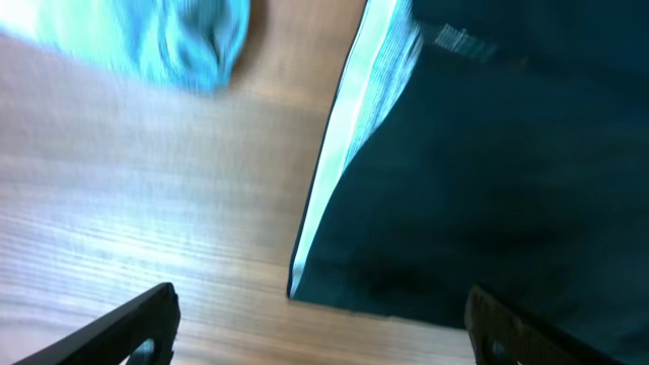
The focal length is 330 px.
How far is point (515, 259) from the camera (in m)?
0.282
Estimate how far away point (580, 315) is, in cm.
30.2
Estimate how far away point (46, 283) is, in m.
0.273
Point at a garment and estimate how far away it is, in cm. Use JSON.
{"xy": [490, 196], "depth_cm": 26.6}
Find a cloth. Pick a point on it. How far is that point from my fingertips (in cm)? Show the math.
Where the fingertips would meet: at (321, 299), depth ~ 9.5 cm
Cloth: at (167, 41), depth ~ 18.7 cm
Ahead = object depth - fingertip depth = 18.7 - 9.5 = 9.2 cm
Right of the fingertips ~ -8.9 cm
Down from the fingertips ~ -11.5 cm
Distance = sqrt(ahead**2 + right**2 + down**2) = sqrt(9.2**2 + (-8.9)**2 + (-11.5)**2) = 17.2 cm
